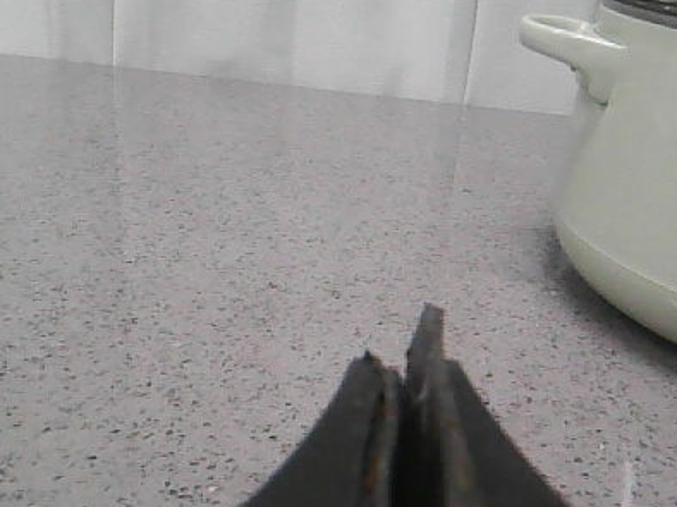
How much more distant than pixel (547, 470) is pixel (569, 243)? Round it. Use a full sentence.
Pixel (569, 243) is farther from the camera than pixel (547, 470) by 11 cm.
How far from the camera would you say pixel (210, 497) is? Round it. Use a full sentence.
Seen from the camera, pixel (210, 497) lies at a depth of 25 cm.
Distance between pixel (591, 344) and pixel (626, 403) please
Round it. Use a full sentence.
Measured point to point, pixel (591, 344) and pixel (626, 403) are 4 cm apart.
